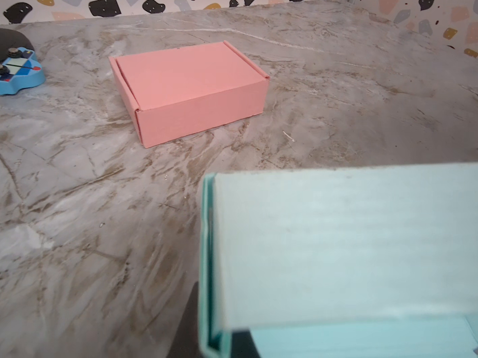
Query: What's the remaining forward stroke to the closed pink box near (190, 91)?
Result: 173 millimeters
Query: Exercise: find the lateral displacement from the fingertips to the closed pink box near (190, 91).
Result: left by 19 millimeters
